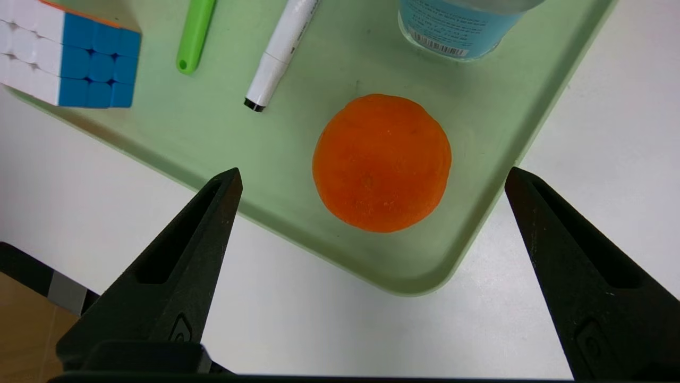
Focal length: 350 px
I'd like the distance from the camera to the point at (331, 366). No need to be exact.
27 centimeters
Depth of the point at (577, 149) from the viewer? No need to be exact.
21 centimeters
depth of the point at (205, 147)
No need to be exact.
26 centimeters
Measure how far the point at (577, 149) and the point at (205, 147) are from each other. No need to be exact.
25 centimeters
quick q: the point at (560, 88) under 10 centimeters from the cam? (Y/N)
N
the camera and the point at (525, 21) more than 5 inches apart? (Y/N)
Y
